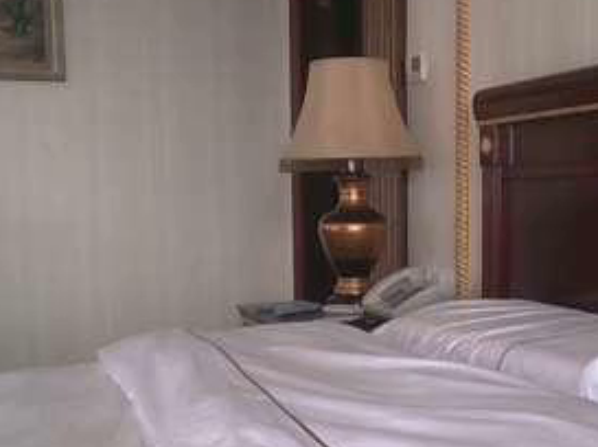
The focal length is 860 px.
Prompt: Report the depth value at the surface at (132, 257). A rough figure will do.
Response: Approximately 371 cm

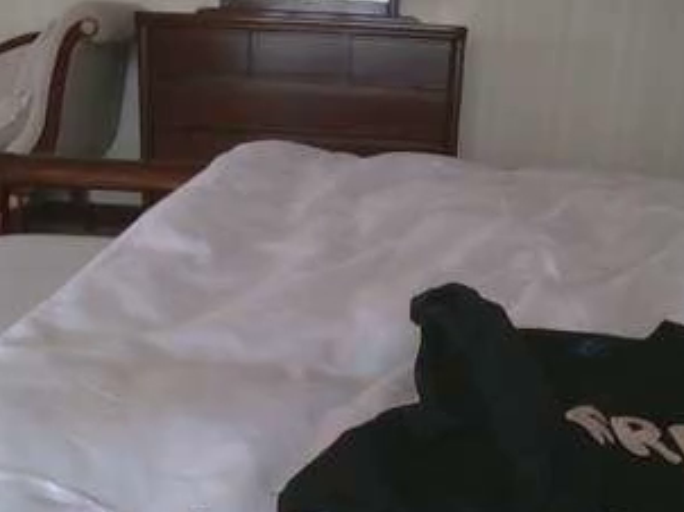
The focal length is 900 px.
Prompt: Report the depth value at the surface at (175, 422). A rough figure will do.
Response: Approximately 51 cm

